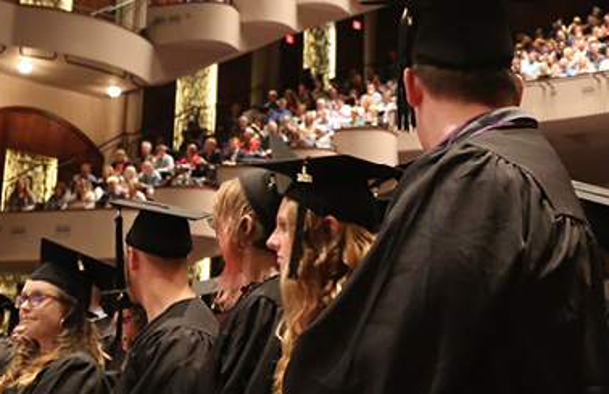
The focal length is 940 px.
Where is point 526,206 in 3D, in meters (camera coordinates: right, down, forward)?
(0.39, 0.02, 1.69)

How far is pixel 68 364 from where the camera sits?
364 centimetres

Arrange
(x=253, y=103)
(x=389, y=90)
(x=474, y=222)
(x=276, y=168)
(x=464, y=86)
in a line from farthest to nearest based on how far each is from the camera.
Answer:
(x=253, y=103) > (x=389, y=90) > (x=276, y=168) > (x=464, y=86) > (x=474, y=222)

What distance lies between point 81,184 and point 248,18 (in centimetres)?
466

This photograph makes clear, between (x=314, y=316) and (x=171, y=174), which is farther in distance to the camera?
(x=171, y=174)

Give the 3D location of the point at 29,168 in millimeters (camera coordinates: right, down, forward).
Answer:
(-5542, -586, 18677)

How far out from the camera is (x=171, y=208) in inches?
143

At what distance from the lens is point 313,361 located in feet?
5.50

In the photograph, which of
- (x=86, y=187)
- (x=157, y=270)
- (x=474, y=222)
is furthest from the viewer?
(x=86, y=187)

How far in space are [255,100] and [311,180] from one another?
65.4ft

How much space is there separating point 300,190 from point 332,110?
15573 mm

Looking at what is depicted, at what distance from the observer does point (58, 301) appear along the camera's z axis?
3.95m

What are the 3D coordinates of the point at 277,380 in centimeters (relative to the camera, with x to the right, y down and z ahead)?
(-7, 46, 234)

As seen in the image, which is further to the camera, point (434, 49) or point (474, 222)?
point (434, 49)

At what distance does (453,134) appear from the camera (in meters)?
1.86

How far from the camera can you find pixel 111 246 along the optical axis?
48.2 ft

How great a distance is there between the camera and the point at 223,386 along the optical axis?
2706 millimetres

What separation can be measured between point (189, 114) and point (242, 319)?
18.3 m

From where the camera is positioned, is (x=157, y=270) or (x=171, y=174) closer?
(x=157, y=270)

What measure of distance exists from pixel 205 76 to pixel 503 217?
20171mm

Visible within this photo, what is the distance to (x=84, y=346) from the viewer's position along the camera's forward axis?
3850 millimetres

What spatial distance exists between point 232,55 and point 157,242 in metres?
14.9

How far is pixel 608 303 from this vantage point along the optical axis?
265 cm
